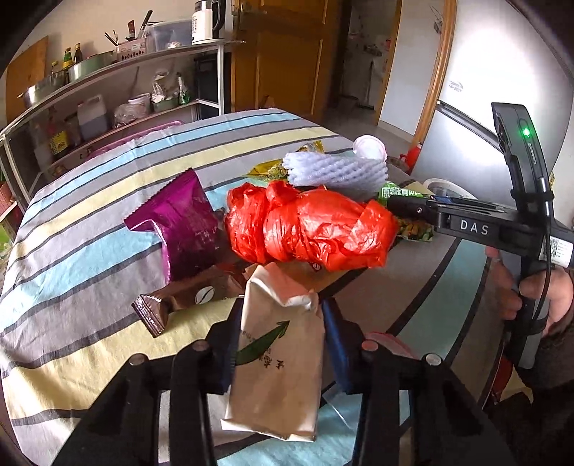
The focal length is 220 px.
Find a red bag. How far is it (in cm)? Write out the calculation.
Location: (278, 222)
Opposite edges: (307, 261), (315, 189)
Size in the image = √((315 − 307)² + (261 − 189)²) = 72 px
Physical size ≈ 4.1 cm
Depth = focal length × physical size ÷ size in the image = 220 × 4.1 ÷ 72 = 12.5 cm
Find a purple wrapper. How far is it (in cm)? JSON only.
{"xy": [178, 212], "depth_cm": 13.1}
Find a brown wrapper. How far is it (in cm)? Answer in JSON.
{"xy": [220, 282], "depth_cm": 12.5}
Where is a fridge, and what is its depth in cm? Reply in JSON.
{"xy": [455, 149], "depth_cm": 52.4}
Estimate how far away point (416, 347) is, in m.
0.119
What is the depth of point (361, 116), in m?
2.391
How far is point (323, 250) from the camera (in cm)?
11.2
